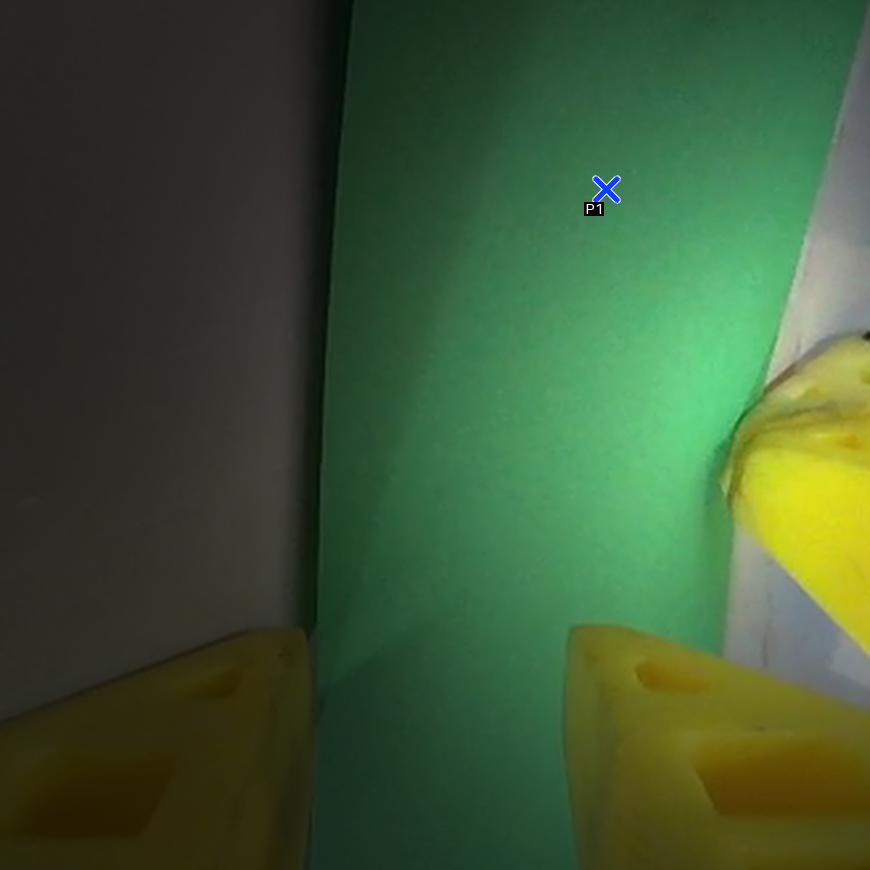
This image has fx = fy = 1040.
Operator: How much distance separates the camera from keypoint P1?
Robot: around 115 millimeters
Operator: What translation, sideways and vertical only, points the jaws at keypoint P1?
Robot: 19 millimeters to the right / 32 millimeters up
